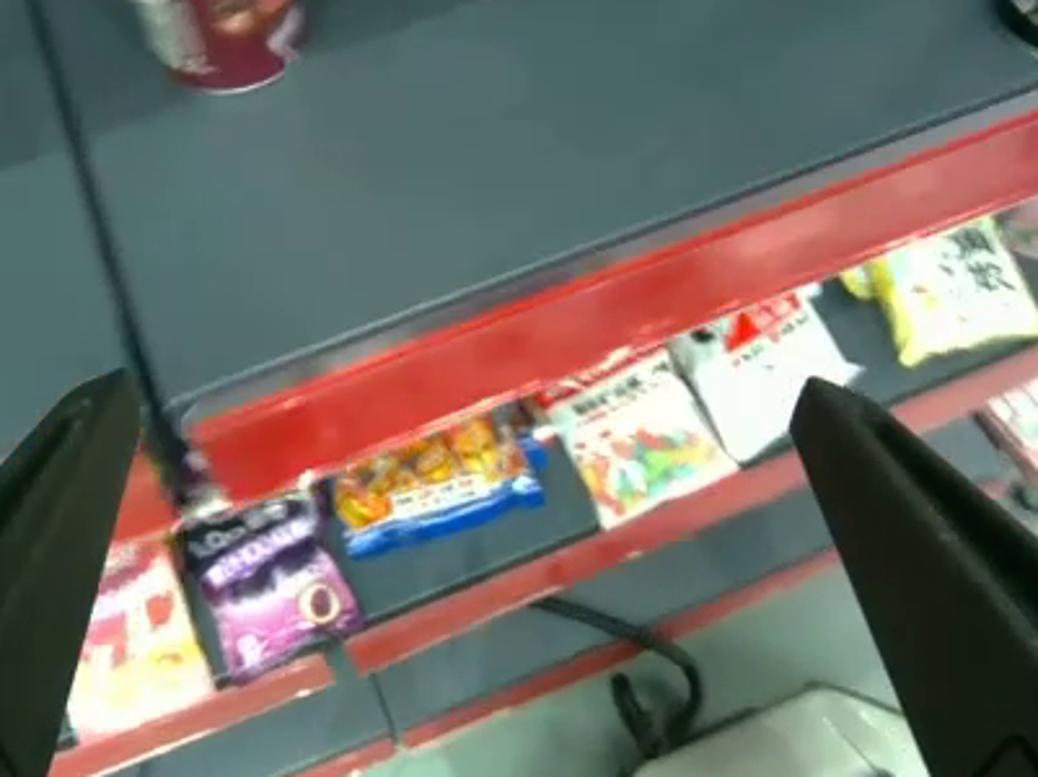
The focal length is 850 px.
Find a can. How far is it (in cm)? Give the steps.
Location: (221, 14)
Endpoints: (146, 27), (304, 27)
Size in pixels = 304 − 146 = 158 px
Actual size ≈ 6.2 cm
Distance = focal length × actual size ÷ size in pixels = 850 × 6.2 ÷ 158 = 33.4 cm
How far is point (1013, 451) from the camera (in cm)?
109.6
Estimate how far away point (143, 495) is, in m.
0.30
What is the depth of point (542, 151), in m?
0.32
